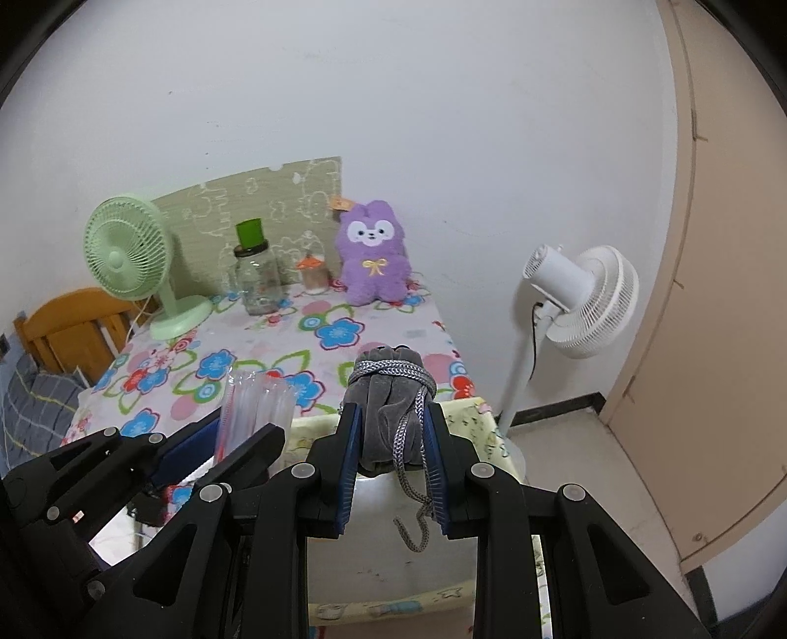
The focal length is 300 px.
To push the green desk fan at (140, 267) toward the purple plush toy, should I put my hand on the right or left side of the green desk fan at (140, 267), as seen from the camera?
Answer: Left
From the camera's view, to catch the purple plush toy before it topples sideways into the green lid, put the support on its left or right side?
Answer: Left
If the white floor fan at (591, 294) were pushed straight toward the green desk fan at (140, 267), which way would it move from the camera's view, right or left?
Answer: Left
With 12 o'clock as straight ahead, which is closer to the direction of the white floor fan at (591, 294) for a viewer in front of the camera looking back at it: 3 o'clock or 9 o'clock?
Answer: 9 o'clock
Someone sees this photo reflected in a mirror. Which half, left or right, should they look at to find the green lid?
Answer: Right
